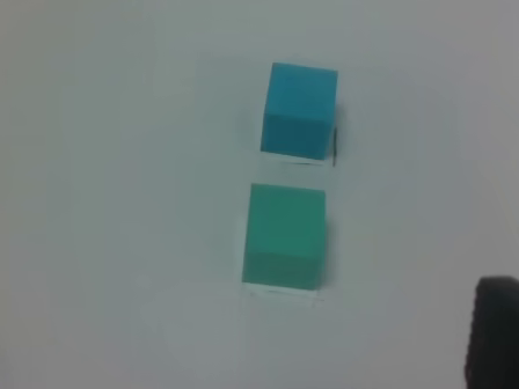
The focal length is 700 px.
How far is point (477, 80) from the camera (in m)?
0.478
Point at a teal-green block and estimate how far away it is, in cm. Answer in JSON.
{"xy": [286, 235], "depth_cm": 36.1}
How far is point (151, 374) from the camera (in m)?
0.353
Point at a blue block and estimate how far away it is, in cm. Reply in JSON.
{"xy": [299, 105], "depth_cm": 41.3}
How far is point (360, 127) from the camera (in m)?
0.452
